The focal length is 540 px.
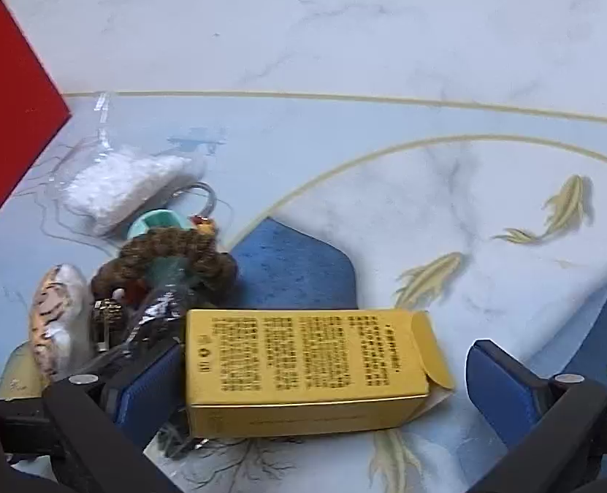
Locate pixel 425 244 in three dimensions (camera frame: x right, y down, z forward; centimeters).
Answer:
(4.8, -0.1, 21.2)

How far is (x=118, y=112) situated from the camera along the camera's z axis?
0.320 metres

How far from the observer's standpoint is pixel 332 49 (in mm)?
305

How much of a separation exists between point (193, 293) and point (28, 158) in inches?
7.69

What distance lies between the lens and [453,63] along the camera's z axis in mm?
274

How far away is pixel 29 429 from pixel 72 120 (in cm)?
29.2

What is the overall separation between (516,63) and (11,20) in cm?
28.8

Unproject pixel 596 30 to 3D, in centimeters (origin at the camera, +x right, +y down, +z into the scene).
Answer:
(16.8, -12.3, 26.4)

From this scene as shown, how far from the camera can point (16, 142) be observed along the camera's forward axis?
297 mm

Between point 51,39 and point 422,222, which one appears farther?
point 51,39

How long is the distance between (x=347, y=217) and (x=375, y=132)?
52 mm

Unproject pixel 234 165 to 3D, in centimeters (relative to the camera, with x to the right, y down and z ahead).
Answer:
(-3.4, -4.0, 26.5)

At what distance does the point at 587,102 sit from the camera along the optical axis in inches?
9.26

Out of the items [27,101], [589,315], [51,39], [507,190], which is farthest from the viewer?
[51,39]

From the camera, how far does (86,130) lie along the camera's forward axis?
0.319 metres

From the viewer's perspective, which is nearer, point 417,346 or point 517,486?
point 517,486

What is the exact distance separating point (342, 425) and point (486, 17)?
25.2cm

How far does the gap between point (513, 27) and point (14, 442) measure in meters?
0.307

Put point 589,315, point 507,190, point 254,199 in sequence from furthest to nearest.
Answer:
point 254,199 > point 507,190 > point 589,315

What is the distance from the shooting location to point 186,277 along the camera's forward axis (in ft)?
0.601

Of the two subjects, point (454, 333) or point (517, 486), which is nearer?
point (517, 486)

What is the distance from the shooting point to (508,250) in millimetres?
201

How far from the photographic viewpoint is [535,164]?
0.726 feet
